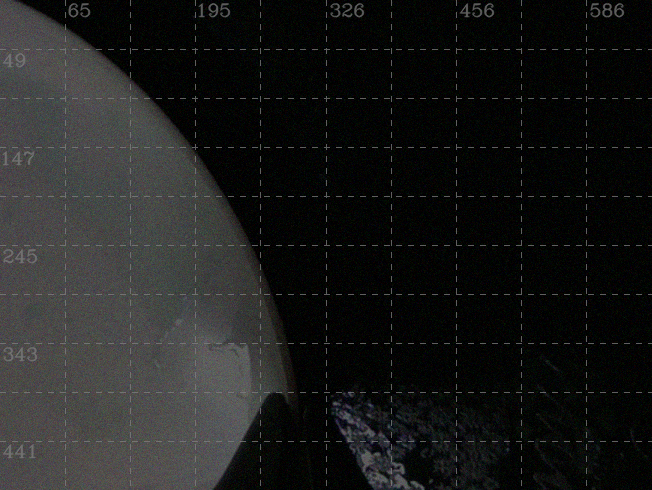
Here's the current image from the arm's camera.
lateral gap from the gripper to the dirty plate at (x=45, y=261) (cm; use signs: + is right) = -6.1
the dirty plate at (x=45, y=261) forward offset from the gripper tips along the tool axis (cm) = 3.6
